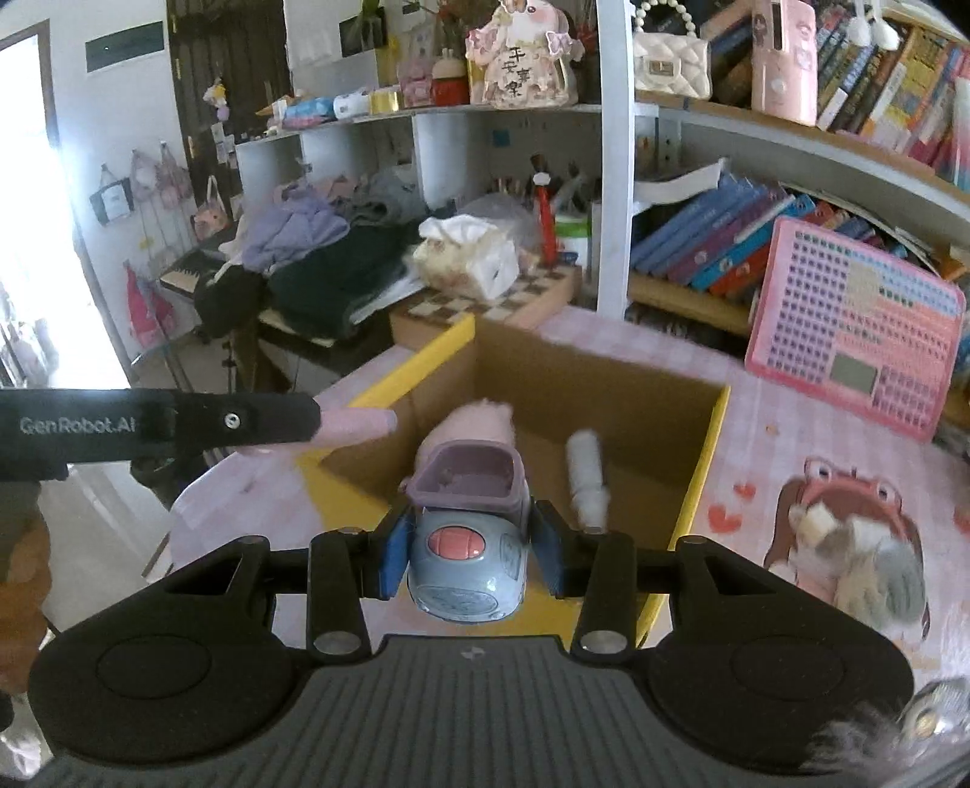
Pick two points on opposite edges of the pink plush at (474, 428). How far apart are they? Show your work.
Physical size ≈ 7.9 cm
Opposite edges: (424, 439), (512, 420)
Size in pixels = sqrt((512 - 424)^2 + (439 - 420)^2) = 90 px
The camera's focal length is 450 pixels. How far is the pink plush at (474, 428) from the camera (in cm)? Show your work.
Distance = focal length * physical size / size in pixels = 450 * 7.9 / 90 = 39.5 cm
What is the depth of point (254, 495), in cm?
40.9
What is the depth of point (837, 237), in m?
0.41
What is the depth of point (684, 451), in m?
0.35
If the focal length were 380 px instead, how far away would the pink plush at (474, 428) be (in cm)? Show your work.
Distance = focal length * physical size / size in pixels = 380 * 7.9 / 90 = 33.4 cm
